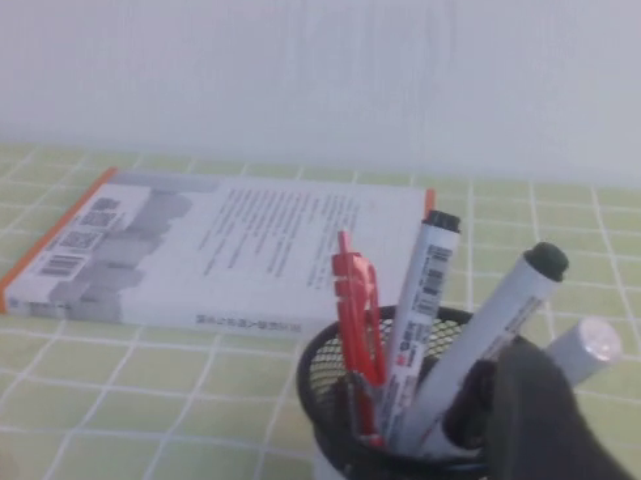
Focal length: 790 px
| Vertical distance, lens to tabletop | 26.6 cm |
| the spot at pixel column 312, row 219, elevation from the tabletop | 1.5 cm |
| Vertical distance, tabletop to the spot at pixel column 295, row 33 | 11.1 cm |
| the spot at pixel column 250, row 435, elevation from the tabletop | 0.0 cm |
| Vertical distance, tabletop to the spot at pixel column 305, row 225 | 1.6 cm |
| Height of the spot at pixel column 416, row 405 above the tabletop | 7.1 cm |
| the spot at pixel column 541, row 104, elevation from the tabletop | 6.3 cm |
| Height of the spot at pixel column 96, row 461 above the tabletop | 0.0 cm |
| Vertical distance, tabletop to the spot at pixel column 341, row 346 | 9.3 cm |
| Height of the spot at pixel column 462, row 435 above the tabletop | 11.0 cm |
